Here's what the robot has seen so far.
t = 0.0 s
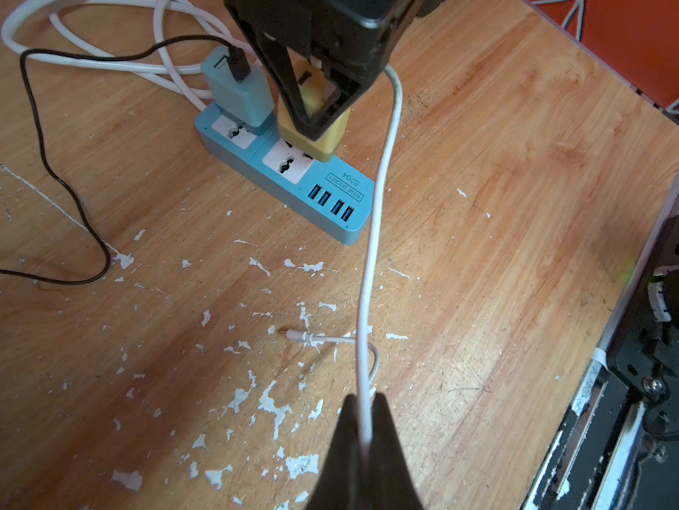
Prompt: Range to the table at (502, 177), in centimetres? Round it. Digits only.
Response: 29

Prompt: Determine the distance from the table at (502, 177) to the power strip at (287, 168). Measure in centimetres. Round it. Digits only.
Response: 22

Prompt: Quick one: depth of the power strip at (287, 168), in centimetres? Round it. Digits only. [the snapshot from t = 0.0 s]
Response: 24

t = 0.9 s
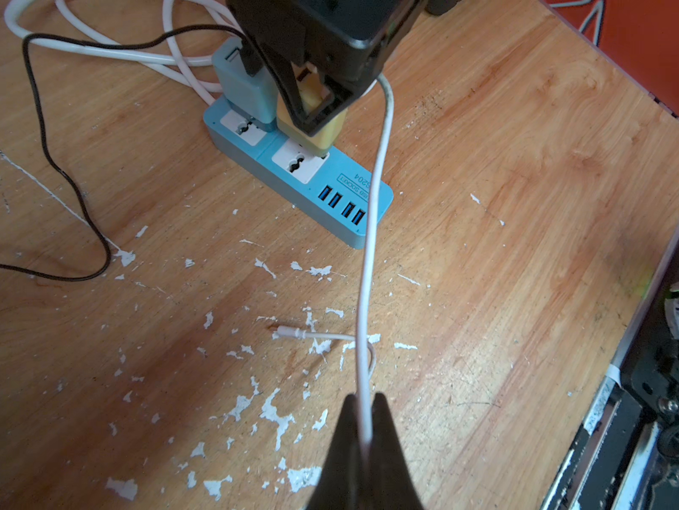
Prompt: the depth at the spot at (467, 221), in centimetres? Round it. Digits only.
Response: 26

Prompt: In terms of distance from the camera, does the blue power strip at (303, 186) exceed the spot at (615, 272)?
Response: no

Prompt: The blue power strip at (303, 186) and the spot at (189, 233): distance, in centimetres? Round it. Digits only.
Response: 10

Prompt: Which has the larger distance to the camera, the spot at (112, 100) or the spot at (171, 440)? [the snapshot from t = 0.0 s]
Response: spot at (112, 100)

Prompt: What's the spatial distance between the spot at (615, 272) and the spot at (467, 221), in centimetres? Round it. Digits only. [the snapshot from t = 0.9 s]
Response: 16

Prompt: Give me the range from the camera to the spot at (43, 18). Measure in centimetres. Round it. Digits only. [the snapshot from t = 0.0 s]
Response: 29

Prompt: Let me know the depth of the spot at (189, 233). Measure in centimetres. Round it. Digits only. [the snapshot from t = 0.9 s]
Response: 24

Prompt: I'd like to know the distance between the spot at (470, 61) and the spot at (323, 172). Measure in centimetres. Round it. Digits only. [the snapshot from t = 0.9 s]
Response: 24

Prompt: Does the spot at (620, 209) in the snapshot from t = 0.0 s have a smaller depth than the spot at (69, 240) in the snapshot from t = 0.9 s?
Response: no

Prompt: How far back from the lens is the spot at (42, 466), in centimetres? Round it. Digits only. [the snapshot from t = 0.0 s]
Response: 20

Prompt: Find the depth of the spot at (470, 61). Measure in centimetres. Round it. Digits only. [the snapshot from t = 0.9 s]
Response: 32

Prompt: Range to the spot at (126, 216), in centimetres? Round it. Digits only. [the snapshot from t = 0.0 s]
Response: 25

